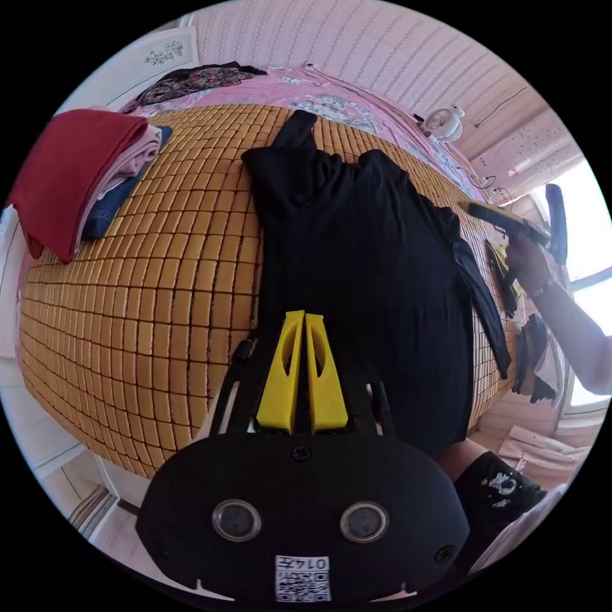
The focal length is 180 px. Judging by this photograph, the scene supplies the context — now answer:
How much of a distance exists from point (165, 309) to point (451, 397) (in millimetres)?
464

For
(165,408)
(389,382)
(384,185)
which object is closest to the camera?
(165,408)

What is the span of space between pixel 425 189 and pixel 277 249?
45.7 centimetres

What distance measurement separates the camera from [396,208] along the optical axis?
0.282 metres

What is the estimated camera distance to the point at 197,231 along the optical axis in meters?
0.184

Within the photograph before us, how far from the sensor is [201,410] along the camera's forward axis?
6.10 inches

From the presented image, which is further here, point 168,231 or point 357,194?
point 357,194

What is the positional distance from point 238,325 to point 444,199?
2.048ft

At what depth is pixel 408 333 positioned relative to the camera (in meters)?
0.237

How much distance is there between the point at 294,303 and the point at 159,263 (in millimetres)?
171

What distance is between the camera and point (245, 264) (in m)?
0.193

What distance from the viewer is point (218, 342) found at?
17.3 cm

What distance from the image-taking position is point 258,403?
65mm

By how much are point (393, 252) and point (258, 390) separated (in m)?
0.274

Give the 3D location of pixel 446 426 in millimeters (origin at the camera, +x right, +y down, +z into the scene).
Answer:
(264, 218, 239)

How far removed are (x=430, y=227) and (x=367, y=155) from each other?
19.7 cm

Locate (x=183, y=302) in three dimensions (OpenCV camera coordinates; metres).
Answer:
(-0.137, -0.011, 0.168)

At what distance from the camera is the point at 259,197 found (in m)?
0.200

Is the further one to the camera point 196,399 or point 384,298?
point 384,298

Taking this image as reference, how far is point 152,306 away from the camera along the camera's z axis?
156 mm

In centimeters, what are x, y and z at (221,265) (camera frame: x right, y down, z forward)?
(-9.9, -5.4, 18.6)

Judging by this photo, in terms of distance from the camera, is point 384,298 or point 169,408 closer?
point 169,408

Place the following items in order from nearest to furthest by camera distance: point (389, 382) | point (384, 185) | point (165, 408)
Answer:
point (165, 408) < point (389, 382) < point (384, 185)
